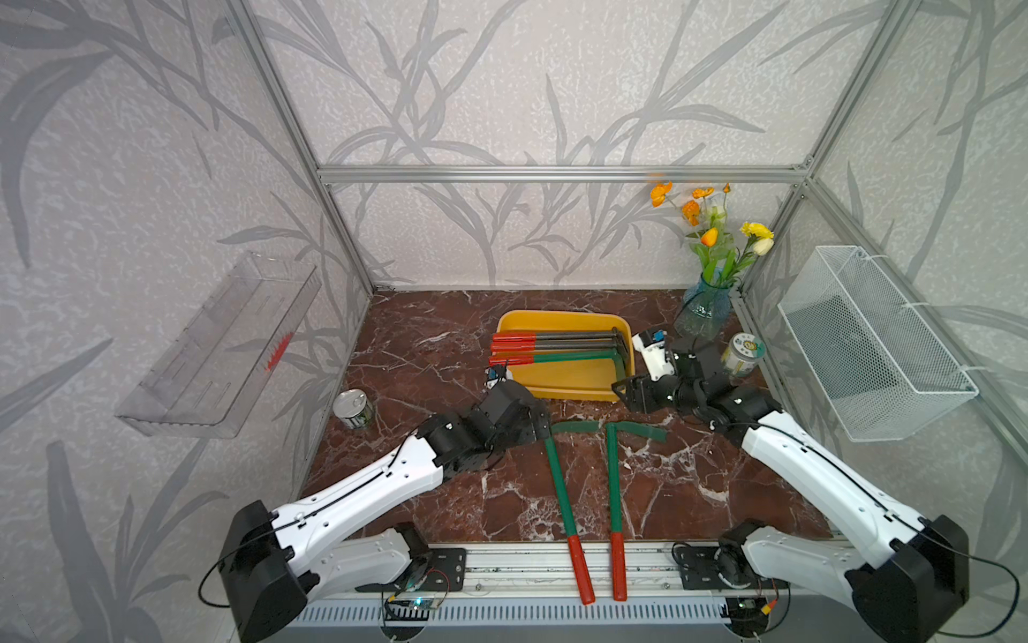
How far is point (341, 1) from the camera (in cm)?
72.5
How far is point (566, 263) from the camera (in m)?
1.21
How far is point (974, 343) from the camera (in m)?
0.62
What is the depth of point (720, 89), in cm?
84.3
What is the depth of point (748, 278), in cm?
123.0
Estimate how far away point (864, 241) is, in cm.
80.3
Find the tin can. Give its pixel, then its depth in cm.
(352, 406), 91.9 cm
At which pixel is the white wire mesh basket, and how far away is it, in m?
(894, 386), 0.614 m
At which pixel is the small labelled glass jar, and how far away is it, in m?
(741, 355), 0.976 m
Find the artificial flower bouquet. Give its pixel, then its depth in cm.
(722, 258), 96.6 cm
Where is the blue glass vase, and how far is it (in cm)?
(704, 311), 101.9 cm
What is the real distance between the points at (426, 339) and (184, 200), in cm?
59.6
